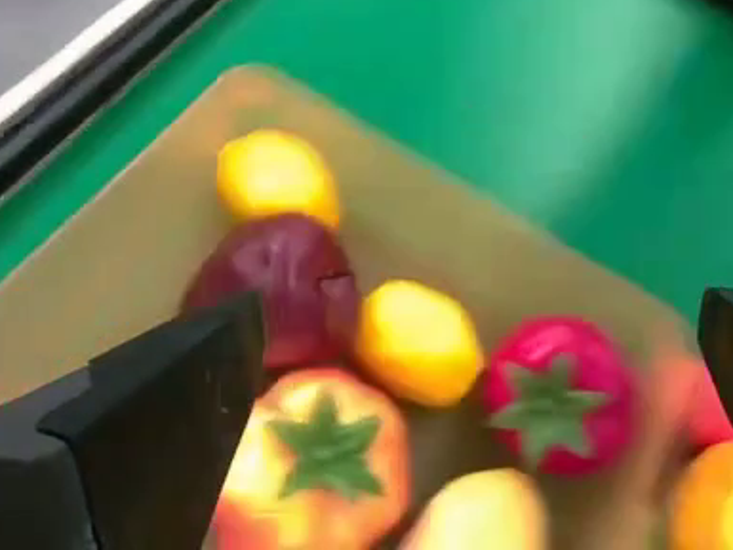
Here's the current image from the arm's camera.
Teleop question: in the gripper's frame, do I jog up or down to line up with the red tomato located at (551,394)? down
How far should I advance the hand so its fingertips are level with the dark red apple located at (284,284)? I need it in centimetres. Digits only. 12.9
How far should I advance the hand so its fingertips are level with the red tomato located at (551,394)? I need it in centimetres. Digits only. 11.9
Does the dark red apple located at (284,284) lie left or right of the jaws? left
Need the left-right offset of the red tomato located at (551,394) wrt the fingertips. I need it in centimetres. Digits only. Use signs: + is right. 3.8
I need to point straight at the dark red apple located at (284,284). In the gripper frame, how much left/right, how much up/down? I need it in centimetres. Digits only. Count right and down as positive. (-7.1, 5.8)
